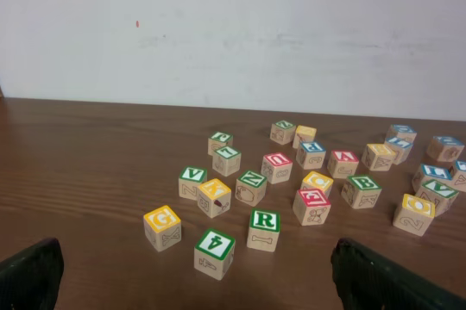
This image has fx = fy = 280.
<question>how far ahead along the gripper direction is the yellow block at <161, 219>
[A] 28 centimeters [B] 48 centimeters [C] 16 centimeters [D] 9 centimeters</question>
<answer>C</answer>
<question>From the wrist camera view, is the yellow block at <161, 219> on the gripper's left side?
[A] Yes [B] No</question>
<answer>A</answer>
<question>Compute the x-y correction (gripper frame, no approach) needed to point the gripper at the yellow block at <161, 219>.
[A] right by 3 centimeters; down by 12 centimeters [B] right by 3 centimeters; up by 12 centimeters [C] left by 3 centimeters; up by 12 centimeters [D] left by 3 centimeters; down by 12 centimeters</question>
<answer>D</answer>
